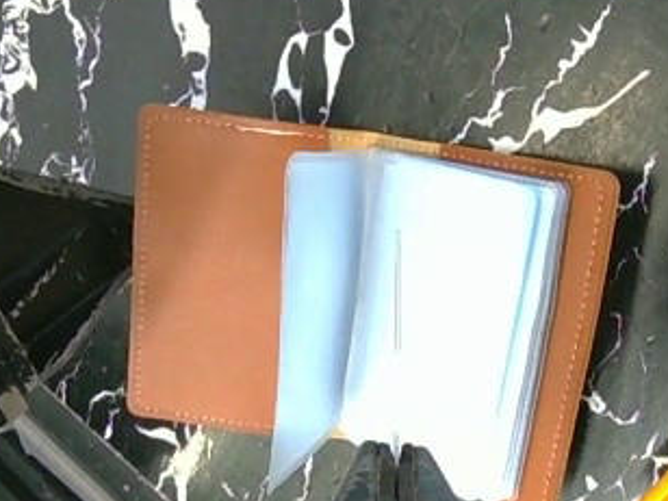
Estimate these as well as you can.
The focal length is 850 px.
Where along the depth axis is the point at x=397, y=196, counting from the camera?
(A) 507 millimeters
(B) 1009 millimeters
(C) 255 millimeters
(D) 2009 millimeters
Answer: C
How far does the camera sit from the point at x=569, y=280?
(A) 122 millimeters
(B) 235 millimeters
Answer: B
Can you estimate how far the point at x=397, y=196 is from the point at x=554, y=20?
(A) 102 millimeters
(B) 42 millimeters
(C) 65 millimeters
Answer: C
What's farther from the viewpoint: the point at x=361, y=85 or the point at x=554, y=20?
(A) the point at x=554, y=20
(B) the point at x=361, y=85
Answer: B
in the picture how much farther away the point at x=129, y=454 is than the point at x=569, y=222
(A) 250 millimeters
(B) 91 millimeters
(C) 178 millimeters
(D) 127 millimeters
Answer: D
